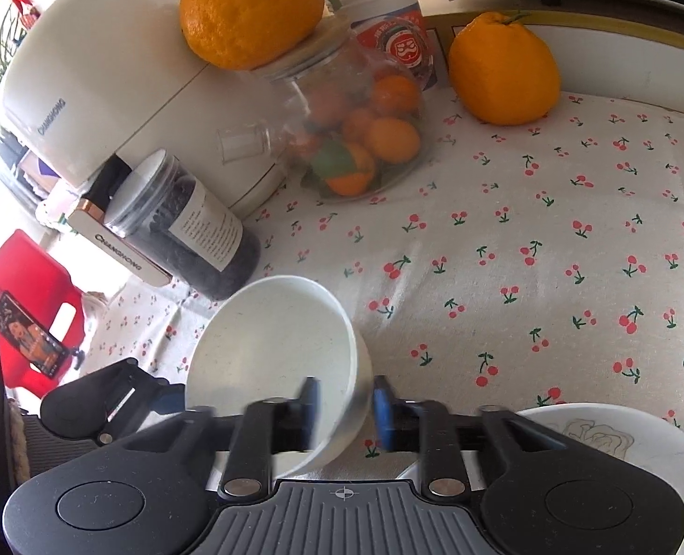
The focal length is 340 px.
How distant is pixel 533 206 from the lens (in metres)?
0.209

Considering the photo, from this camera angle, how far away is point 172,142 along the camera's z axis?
0.800ft

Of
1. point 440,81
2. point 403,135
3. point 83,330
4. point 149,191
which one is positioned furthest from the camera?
point 83,330

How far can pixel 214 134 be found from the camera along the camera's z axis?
0.256m

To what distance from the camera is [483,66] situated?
8.39 inches

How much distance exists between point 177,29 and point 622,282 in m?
0.361

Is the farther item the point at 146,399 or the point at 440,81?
the point at 440,81

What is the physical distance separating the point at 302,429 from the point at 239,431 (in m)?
0.020

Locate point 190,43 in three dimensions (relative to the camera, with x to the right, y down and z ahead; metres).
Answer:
(-0.101, -0.159, 0.180)

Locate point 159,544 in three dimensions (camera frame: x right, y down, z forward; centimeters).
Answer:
(-2.9, 4.0, 3.7)

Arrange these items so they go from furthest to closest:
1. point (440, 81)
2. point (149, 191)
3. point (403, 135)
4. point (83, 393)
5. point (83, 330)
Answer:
point (83, 330) → point (440, 81) → point (403, 135) → point (149, 191) → point (83, 393)

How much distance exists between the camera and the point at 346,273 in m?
0.243

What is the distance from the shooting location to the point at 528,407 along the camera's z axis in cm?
15.2

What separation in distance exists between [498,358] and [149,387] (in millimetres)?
202

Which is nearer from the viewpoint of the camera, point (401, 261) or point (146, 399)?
point (146, 399)

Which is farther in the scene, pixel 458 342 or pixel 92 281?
pixel 92 281

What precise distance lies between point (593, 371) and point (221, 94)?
325 mm

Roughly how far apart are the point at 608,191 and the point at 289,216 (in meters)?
0.262

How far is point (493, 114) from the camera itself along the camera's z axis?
9.55 inches

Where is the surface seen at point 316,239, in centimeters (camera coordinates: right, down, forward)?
(-2.0, -3.0, 27.3)

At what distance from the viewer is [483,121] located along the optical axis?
268 mm

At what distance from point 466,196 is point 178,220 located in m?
0.205

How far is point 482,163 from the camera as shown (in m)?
0.243
